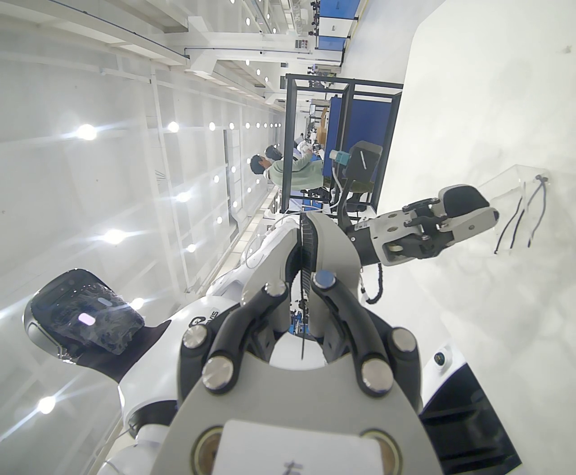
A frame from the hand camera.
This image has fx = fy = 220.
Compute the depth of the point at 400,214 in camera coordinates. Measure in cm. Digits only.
25.8
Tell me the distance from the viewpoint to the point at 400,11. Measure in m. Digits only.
2.368
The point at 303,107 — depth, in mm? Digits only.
5615
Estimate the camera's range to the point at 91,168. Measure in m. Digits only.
2.826
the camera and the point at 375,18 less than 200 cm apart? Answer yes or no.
No.
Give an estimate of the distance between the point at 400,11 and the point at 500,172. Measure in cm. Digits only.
339.1
